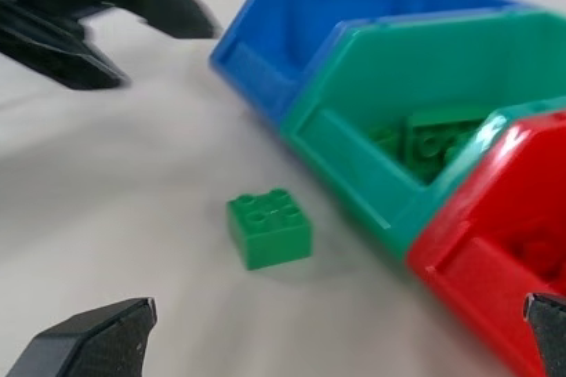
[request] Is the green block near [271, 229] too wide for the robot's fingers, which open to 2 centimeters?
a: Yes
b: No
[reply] a
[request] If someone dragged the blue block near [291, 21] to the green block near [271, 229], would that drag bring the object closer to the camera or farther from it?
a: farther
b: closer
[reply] b
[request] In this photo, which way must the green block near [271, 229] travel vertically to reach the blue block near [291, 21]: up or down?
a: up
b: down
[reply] a
